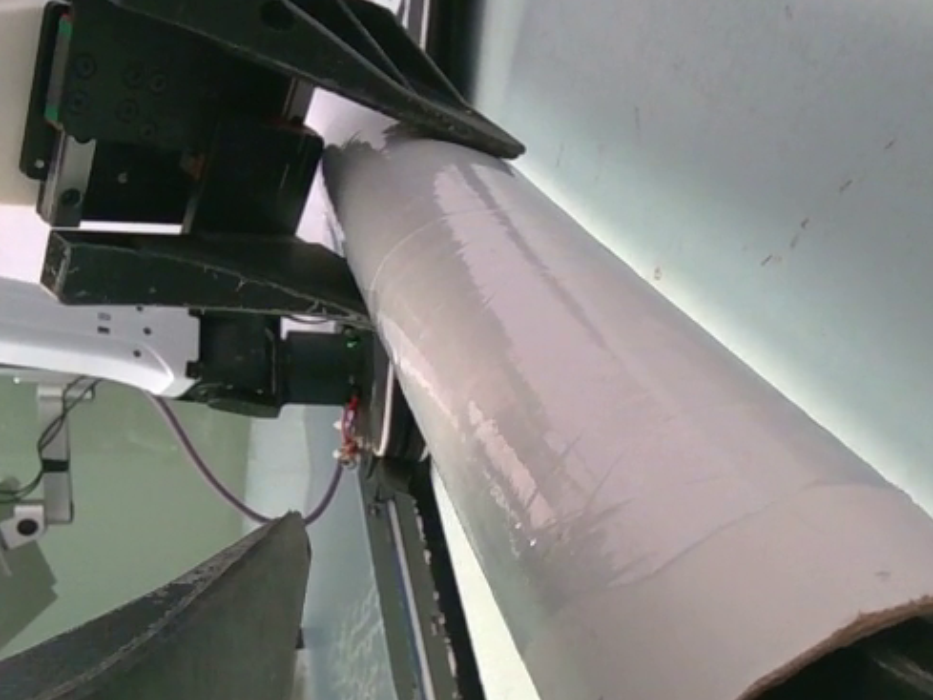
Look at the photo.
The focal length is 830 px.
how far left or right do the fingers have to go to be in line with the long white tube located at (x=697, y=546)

2.3 cm to the right.

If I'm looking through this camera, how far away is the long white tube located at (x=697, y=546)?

Roughly 9.9 cm.

